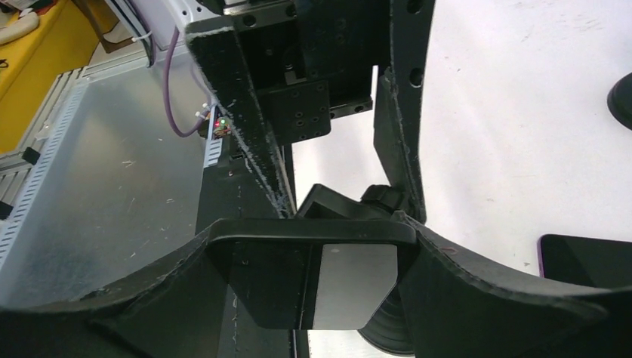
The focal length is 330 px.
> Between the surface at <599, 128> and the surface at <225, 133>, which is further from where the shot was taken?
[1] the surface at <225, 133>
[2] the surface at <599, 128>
[1] the surface at <225, 133>
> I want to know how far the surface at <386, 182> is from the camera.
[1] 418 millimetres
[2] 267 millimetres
[1] 418 millimetres
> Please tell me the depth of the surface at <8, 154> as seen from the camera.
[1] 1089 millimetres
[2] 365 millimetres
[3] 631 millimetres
[3] 631 millimetres
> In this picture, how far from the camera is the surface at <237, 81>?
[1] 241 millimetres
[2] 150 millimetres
[2] 150 millimetres
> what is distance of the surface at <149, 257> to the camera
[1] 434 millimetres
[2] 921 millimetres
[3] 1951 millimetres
[1] 434 millimetres
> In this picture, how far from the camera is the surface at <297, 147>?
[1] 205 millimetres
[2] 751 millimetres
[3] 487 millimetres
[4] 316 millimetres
[3] 487 millimetres
